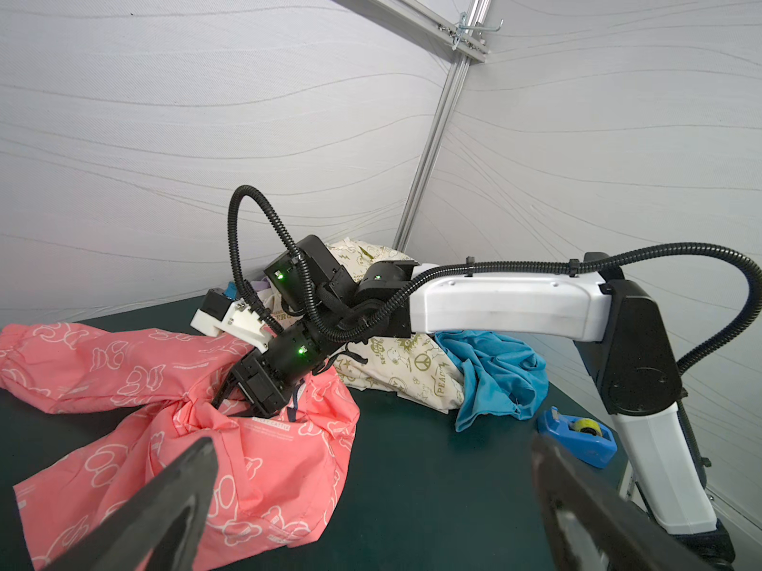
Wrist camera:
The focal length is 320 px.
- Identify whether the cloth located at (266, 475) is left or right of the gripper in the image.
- Easy: left.
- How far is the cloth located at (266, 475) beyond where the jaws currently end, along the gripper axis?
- About 12.4 centimetres.
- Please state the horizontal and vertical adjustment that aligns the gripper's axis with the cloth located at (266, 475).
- Move the gripper 9.4 centimetres to the left and 18.9 centimetres down.
